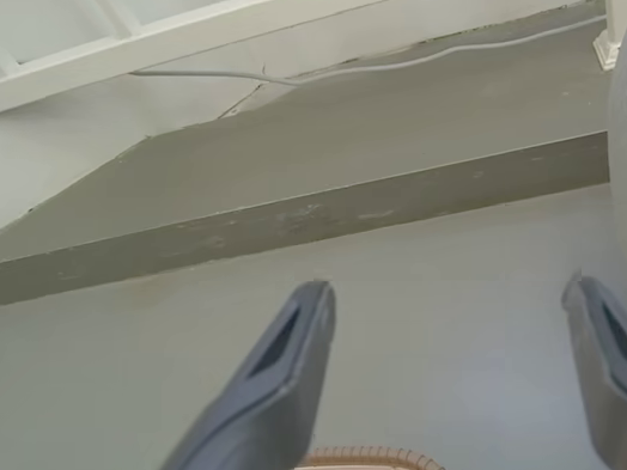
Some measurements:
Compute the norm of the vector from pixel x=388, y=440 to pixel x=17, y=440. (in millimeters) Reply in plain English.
Around 454 mm, point to point.
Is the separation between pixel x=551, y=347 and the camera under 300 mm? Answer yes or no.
no
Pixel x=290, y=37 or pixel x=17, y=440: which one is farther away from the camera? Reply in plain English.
Pixel x=290, y=37 is deeper.
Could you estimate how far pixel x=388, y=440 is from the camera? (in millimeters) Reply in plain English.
Depth: 519 mm.
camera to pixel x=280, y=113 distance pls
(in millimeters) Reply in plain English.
901 mm, roughly.
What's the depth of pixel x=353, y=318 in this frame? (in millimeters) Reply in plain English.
Maybe 640 mm.
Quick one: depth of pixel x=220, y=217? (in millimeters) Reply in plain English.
Approximately 762 mm.
